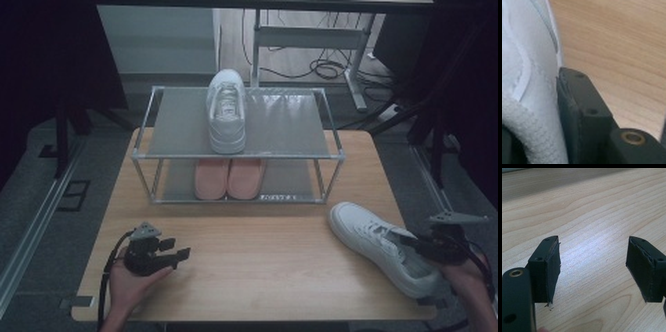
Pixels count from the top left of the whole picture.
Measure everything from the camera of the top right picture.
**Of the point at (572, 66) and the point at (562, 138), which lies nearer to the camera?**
the point at (562, 138)

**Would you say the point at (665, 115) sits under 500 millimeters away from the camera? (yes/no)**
yes

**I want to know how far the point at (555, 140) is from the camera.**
79 millimeters

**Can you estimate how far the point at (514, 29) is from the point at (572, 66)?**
116 millimeters

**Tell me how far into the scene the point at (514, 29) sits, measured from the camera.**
91 millimeters

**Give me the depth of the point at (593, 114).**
78 millimeters

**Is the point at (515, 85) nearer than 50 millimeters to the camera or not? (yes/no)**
no

